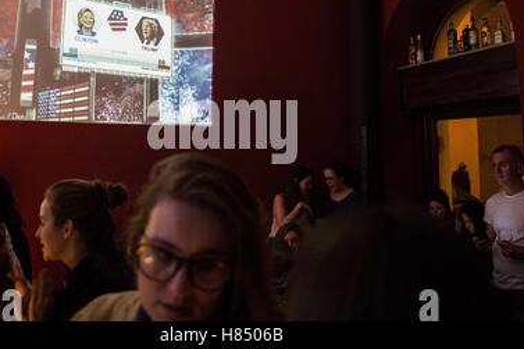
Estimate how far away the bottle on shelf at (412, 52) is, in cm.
380.9
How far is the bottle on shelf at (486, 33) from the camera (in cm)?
321.1
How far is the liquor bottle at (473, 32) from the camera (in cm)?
327.0
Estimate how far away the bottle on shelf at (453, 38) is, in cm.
346.1
